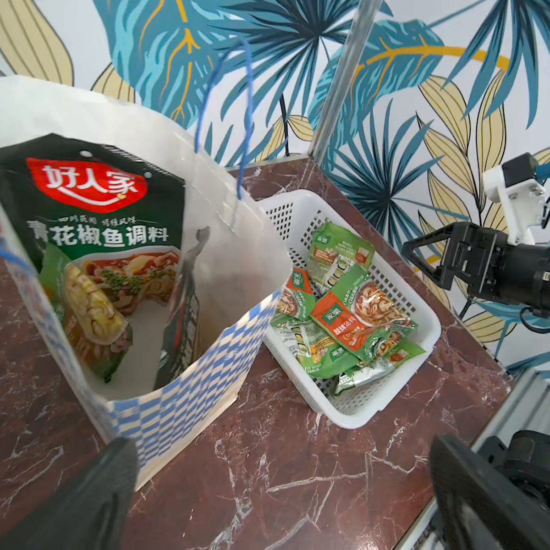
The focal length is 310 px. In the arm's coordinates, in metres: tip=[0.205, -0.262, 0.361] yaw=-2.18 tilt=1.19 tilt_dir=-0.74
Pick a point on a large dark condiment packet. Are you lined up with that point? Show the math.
Large dark condiment packet: pixel (96, 223)
Going straight down, the gripper lands at: (188, 523)
Error right in the image ~ -0.165 m
Error up in the image ~ 0.247 m
Image right, in the arm's axes = (cos(yaw), sin(yaw)) = (cos(-2.18), sin(-2.18)) = (-0.572, -0.820)
Image up, in the arm's axes = (-sin(yaw), cos(yaw)) = (0.820, -0.572)
Move = error right * image right + error up * image up = -0.165 * (-0.572, -0.820) + 0.247 * (0.820, -0.572) = (0.297, -0.006) m
Goal = tip + move = (0.205, -0.262) + (0.297, -0.006) = (0.502, -0.268) m
Length of the move = sqrt(0.297**2 + (-0.006)**2) = 0.297 m
Lined up (within 0.02 m)? 0.297 >= 0.02, so no
